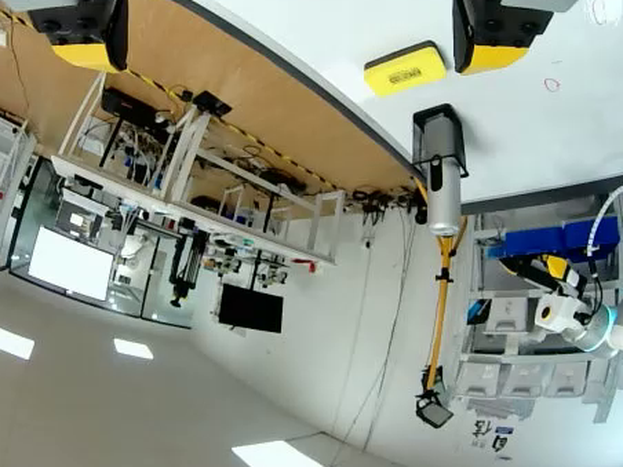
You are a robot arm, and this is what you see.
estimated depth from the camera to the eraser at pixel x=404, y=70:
0.313m
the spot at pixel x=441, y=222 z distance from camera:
0.381m
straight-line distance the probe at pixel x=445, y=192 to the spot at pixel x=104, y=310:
6.033m
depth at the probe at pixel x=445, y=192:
0.386m
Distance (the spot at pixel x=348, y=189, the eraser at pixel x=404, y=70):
2.539m
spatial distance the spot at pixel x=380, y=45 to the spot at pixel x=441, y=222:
0.252m
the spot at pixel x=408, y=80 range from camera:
0.327m
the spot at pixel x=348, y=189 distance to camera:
2.831m
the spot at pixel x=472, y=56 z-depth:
0.069m
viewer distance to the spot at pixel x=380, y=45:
0.308m
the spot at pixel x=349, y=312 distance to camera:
3.071m
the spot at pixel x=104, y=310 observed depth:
4.447m
